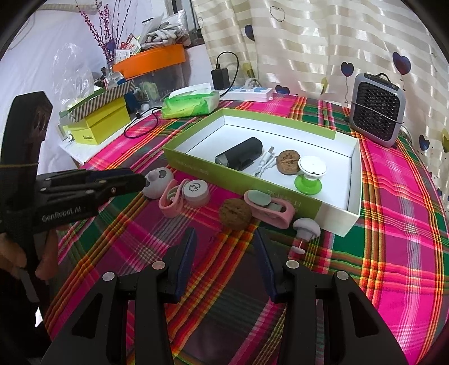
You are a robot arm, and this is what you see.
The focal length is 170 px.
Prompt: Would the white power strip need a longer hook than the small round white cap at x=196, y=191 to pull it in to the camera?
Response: yes

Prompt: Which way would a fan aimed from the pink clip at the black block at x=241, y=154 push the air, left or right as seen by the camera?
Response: right

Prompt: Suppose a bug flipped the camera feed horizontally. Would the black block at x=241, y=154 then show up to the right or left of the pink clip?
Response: left

